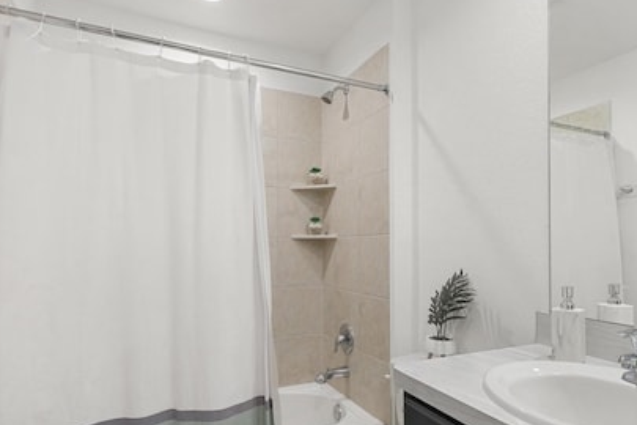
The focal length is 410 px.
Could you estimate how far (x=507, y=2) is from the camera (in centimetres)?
150

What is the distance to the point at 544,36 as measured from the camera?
1347 millimetres

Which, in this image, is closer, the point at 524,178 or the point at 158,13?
the point at 524,178

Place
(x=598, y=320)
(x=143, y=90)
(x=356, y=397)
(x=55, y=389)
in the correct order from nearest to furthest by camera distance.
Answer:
(x=598, y=320), (x=55, y=389), (x=143, y=90), (x=356, y=397)

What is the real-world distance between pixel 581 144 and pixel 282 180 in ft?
5.94

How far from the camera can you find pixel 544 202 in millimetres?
1314

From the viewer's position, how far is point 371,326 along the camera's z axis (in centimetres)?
212

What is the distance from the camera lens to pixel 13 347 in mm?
1255

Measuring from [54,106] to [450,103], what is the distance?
1.46 meters

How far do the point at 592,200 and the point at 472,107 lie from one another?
63 cm

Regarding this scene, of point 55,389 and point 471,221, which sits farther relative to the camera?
point 471,221

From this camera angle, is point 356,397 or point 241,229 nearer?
point 241,229

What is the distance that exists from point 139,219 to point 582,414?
143 cm

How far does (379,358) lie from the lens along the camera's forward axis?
2.02m

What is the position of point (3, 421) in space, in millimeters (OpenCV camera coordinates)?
(-915, 613, 1224)

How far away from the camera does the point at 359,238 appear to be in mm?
2271

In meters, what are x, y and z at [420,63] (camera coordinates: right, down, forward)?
(0.49, -0.69, 1.98)

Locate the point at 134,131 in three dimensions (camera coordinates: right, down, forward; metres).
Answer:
(-0.65, -0.28, 1.53)

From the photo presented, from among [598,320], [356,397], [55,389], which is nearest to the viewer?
[598,320]

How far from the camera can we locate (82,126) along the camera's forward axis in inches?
56.9

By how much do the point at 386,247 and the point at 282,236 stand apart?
2.85ft

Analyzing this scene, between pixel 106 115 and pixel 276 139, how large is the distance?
1300mm

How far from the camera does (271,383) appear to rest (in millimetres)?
1576
